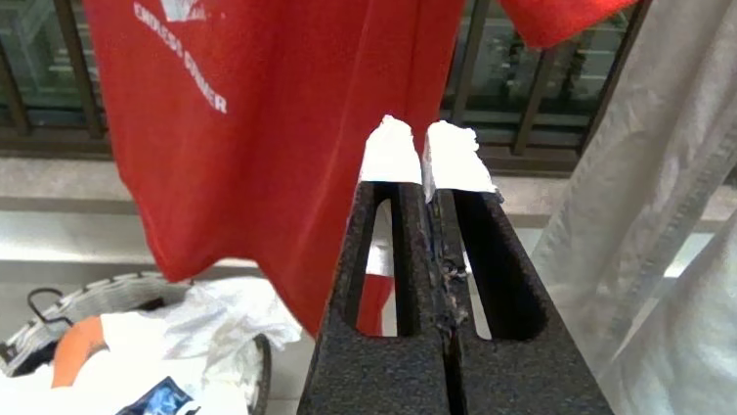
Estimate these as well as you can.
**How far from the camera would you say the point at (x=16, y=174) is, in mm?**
1170

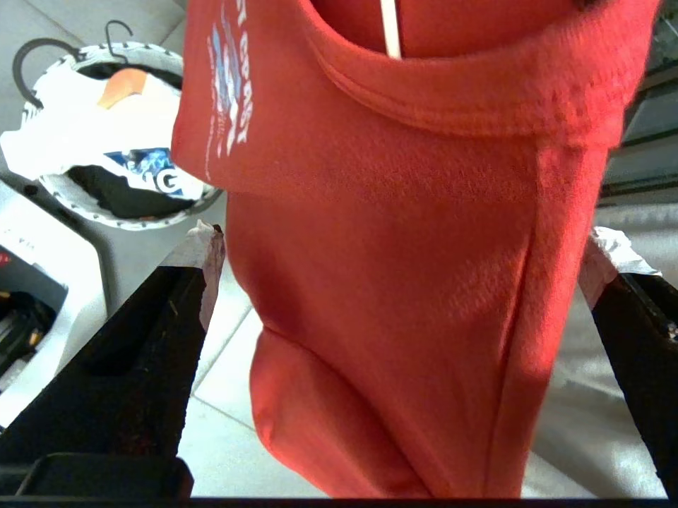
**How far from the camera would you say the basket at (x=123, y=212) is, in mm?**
954

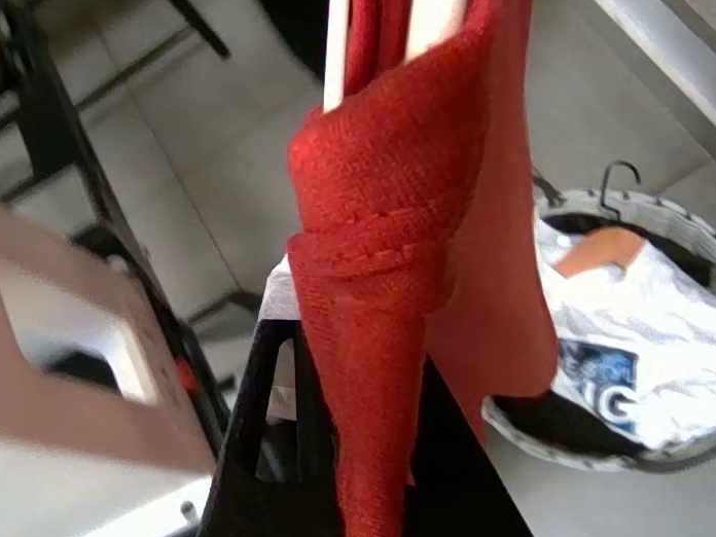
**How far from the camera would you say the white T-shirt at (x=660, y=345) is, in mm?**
856

